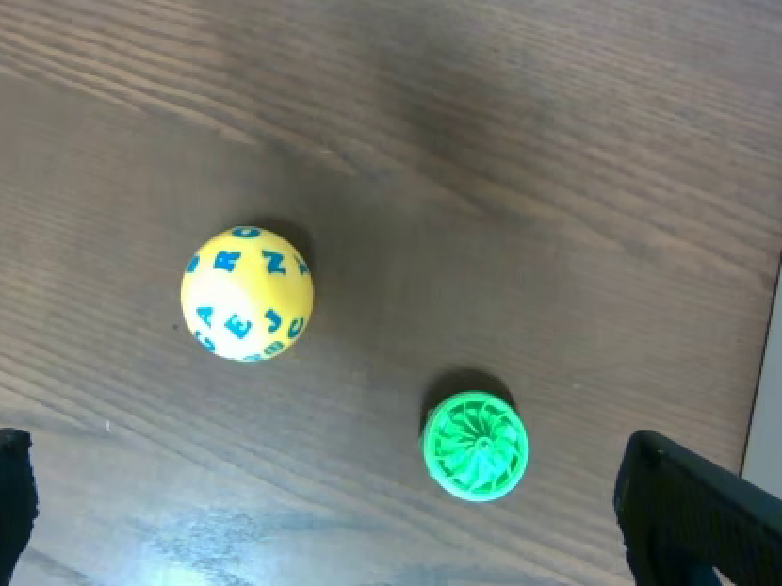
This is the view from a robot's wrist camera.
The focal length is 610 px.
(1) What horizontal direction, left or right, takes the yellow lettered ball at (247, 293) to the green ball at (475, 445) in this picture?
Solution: right
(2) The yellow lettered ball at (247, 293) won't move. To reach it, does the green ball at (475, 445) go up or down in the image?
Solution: up
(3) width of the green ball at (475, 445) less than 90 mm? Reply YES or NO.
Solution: YES.
